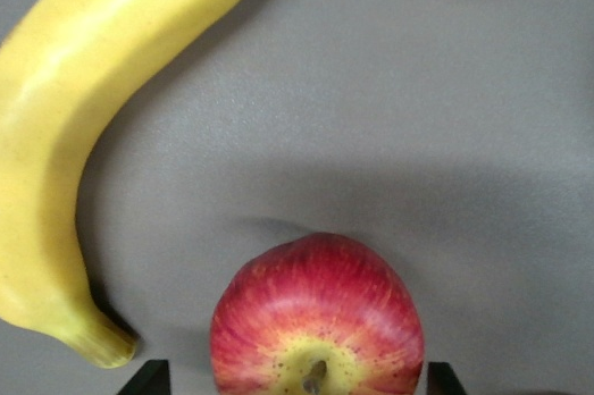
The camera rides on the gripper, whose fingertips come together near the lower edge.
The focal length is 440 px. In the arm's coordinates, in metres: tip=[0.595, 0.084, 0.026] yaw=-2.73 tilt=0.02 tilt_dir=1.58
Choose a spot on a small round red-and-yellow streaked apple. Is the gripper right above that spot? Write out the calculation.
Small round red-and-yellow streaked apple: pixel (317, 345)
Spot straight below the gripper: (298, 386)
Offset right in the picture: about 0.008 m
Offset up in the picture: about 0.029 m
Picture right, in the arm's axes = (cos(yaw), sin(yaw)) = (cos(-2.73), sin(-2.73)) = (-0.916, -0.400)
Picture up, in the arm's axes = (-sin(yaw), cos(yaw)) = (0.400, -0.916)
Move = offset right * picture right + offset up * picture up = 0.008 * (-0.916, -0.400) + 0.029 * (0.400, -0.916) = (0.004, -0.030) m
New position = tip + move = (0.595, 0.084) + (0.004, -0.030) = (0.599, 0.054) m
Distance to move = sqrt(0.004^2 + (-0.030)^2) = 0.030 m
Lined up (within 0.02 m)? 0.030 >= 0.02, so no
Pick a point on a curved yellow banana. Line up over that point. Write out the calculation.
Curved yellow banana: pixel (67, 136)
Spot straight below the gripper: (298, 386)
Offset right in the picture: about -0.080 m
Offset up in the picture: about 0.094 m
Picture right, in the arm's axes = (cos(yaw), sin(yaw)) = (cos(-2.73), sin(-2.73)) = (-0.916, -0.400)
Picture up, in the arm's axes = (-sin(yaw), cos(yaw)) = (0.400, -0.916)
Move = offset right * picture right + offset up * picture up = -0.080 * (-0.916, -0.400) + 0.094 * (0.400, -0.916) = (0.111, -0.054) m
New position = tip + move = (0.595, 0.084) + (0.111, -0.054) = (0.706, 0.030) m
Distance to move = sqrt(0.111^2 + (-0.054)^2) = 0.123 m
Lined up before moving (within 0.02 m)? 0.123 >= 0.02, so no
